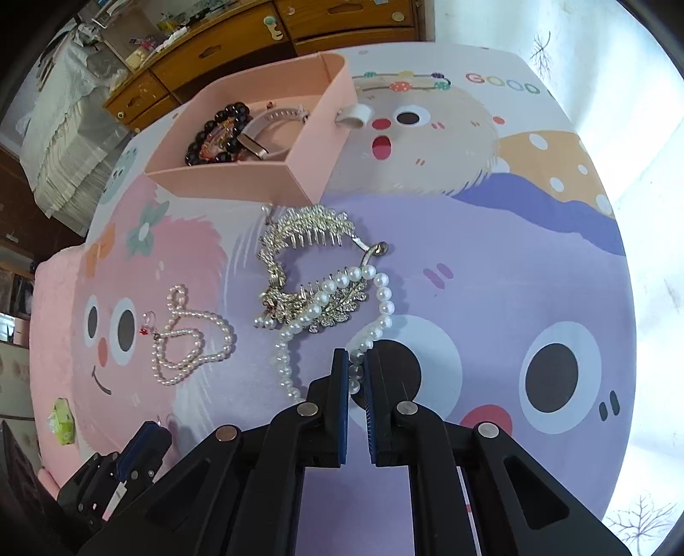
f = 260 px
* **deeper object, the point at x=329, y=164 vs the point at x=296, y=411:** the point at x=329, y=164
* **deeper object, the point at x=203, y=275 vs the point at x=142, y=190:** the point at x=142, y=190
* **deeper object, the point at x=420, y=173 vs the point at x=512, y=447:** the point at x=420, y=173
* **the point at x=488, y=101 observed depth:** 16.5 centimetres
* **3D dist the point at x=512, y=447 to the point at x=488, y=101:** 25.3 centimetres
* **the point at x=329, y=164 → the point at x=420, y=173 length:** 6.2 centimetres
